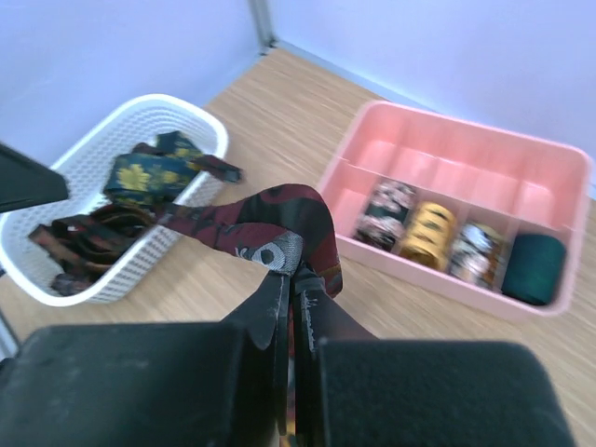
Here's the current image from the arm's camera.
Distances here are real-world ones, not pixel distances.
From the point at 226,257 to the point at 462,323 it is 34.0 centimeters.
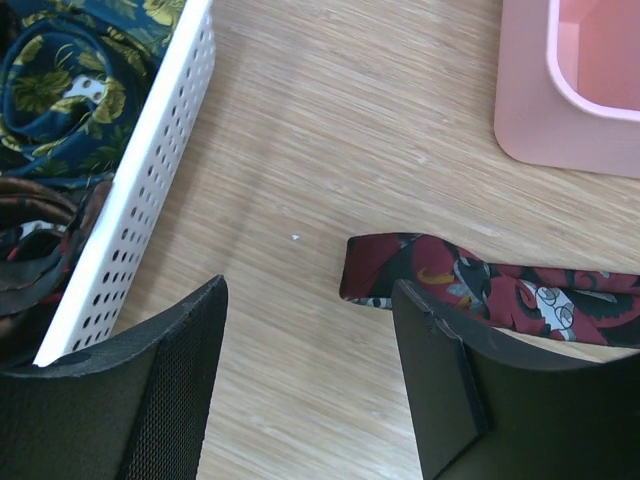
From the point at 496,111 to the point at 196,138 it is 19.5 centimeters.
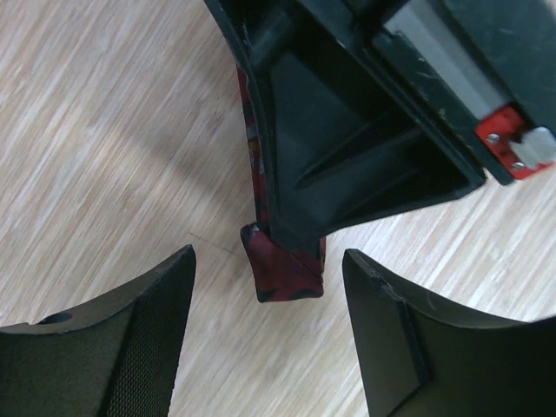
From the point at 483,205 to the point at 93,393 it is 19.1 centimeters.
